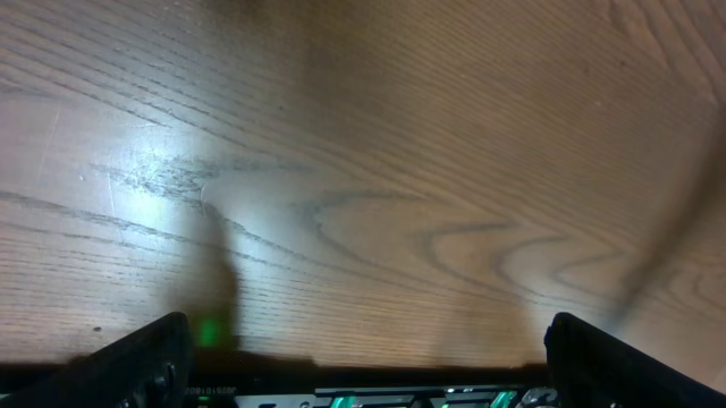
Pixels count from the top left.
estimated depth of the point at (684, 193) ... 17.2 inches
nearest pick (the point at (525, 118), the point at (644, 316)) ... The point at (525, 118)
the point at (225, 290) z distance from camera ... 11.2 inches
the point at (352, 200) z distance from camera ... 11.2 inches
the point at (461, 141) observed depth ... 11.5 inches
